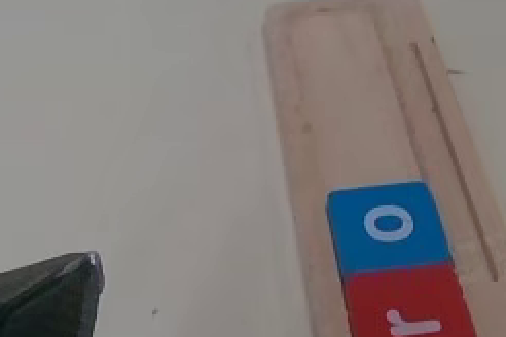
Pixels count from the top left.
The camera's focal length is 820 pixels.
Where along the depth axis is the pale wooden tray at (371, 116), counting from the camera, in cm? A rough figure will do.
Looks like 27 cm.
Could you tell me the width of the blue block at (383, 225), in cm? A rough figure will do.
Just about 3 cm.
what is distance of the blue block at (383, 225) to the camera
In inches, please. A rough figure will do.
Maybe 9 in.
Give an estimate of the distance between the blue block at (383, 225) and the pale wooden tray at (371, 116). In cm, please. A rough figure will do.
Straight line: 5 cm.
